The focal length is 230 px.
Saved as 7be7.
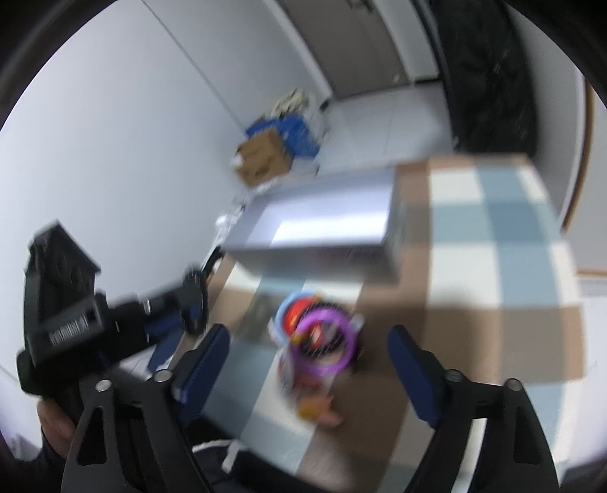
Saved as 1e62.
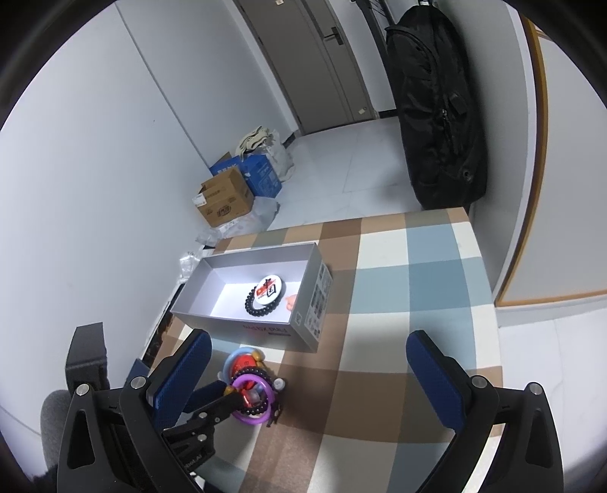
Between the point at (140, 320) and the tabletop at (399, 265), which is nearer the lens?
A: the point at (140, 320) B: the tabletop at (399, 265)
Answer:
B
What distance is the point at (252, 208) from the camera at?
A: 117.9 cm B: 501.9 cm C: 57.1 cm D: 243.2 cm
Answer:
A
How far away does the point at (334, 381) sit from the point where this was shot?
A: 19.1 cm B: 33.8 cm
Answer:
A
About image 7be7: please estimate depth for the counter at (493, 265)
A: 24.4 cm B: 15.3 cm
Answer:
B
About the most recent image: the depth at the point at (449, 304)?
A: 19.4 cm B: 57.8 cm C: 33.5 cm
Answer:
A
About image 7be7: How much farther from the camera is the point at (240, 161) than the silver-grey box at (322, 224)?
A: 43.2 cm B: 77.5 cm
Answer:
B
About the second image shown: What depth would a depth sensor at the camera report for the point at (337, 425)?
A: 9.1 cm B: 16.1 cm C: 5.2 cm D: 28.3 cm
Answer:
B
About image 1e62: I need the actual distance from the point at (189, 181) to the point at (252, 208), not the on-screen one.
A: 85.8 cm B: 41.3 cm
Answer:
B
